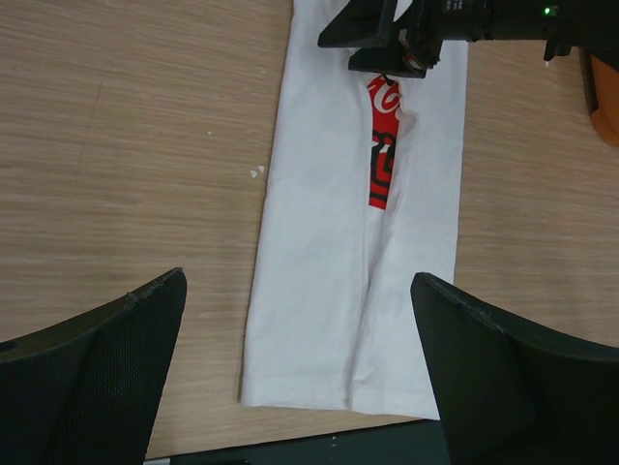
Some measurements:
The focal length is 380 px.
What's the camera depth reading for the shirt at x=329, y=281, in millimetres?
402 millimeters
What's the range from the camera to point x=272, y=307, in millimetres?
375 millimeters
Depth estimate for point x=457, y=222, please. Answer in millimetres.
478 millimeters
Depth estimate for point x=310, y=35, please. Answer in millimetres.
438 millimeters
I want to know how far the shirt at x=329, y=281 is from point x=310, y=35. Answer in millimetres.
283 millimeters
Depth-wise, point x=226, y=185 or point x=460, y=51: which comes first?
point x=226, y=185
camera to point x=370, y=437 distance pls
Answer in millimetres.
390 millimeters
